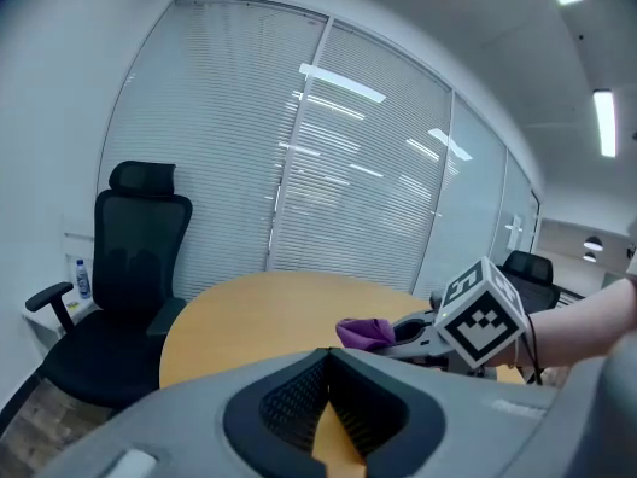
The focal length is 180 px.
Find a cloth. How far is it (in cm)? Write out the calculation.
Pixel: (366, 331)
Opposite edges: (337, 334), (395, 334)
Span in pixels = 395 - 337 = 58 px
Real span: about 8.1 cm
Depth = focal length * real span / span in pixels = 180 * 8.1 / 58 = 25.1 cm
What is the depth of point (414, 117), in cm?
104.4
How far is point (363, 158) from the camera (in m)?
1.02
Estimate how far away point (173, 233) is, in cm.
66.6
